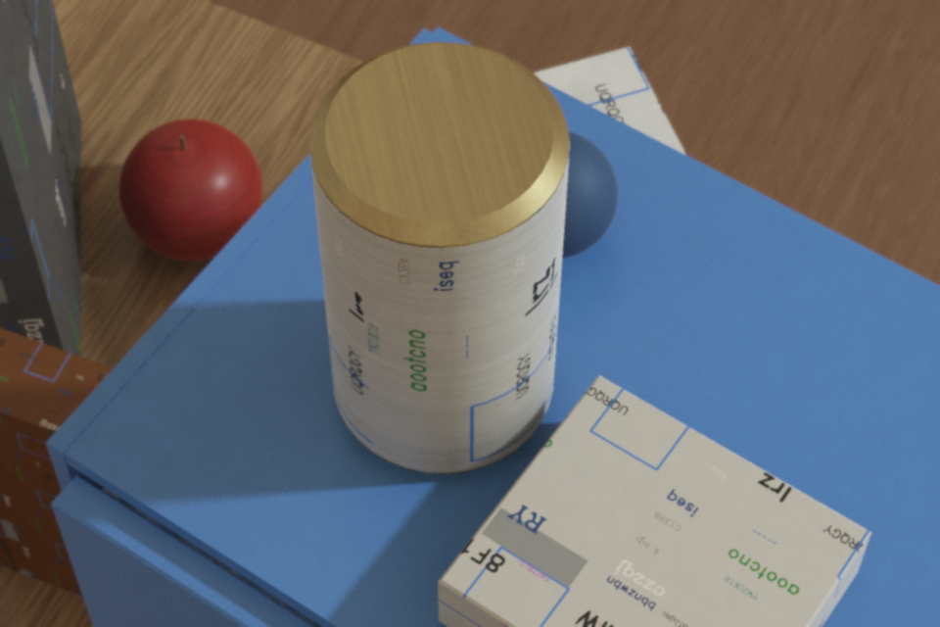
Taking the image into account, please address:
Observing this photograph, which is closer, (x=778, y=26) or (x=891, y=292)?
(x=891, y=292)

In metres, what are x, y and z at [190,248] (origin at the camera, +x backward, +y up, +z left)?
(-1.116, 0.035, 0.150)

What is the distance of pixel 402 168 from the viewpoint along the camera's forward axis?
0.518m

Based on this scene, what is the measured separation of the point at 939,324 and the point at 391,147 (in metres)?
0.207

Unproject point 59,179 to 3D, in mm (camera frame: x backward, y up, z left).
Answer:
(-1093, 70, 216)

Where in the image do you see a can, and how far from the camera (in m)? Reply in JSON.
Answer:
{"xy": [441, 252], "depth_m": 0.512}

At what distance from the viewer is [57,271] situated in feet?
3.470

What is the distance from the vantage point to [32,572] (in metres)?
1.039

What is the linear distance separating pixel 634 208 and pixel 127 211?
51.4 centimetres

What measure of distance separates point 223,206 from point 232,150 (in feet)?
0.105

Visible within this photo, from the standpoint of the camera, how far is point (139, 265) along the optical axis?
1.153 meters

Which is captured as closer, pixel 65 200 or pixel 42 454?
pixel 42 454

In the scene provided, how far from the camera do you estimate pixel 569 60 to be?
206.0 centimetres

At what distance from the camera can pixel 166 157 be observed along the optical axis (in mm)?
1105

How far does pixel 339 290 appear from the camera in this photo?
55.0 cm

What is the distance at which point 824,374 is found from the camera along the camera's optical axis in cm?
62.8

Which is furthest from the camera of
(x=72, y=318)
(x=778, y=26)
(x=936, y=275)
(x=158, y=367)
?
(x=778, y=26)

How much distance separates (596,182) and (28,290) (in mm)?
461
